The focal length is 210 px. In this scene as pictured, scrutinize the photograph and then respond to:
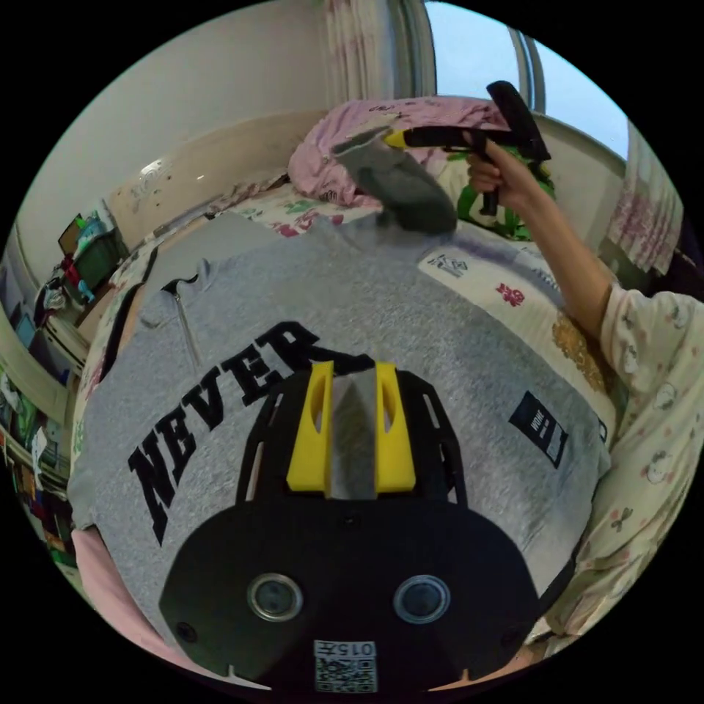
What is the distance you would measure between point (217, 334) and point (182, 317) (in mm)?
142

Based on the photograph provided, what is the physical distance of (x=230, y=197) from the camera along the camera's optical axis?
1014 mm

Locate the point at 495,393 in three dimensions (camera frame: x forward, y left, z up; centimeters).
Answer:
(20.6, -16.5, -3.9)

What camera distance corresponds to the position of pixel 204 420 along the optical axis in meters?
0.211

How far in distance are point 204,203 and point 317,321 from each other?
1998 millimetres

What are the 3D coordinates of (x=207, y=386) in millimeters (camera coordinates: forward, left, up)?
(237, 197, -36)

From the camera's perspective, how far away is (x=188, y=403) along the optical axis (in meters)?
0.225

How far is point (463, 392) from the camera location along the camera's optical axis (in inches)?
8.28

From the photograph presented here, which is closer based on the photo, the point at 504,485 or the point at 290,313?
the point at 504,485

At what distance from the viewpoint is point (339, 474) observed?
17.7 centimetres

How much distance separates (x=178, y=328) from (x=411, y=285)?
43.8 cm

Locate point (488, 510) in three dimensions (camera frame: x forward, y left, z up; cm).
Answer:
(13.9, -12.8, -14.2)

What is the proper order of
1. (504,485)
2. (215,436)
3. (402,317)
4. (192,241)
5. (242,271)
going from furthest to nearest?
(192,241)
(242,271)
(402,317)
(215,436)
(504,485)

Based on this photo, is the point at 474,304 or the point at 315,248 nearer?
the point at 474,304

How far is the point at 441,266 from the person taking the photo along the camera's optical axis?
0.361 metres

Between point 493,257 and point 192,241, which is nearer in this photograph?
point 493,257

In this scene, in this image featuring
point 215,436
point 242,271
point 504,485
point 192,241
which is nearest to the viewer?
point 504,485

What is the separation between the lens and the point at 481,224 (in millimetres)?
497

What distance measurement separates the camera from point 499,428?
183mm

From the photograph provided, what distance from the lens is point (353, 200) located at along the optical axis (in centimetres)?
59.5

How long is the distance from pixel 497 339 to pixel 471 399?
11.0cm

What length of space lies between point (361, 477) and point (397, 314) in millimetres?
209

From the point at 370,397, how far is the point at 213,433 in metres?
0.191
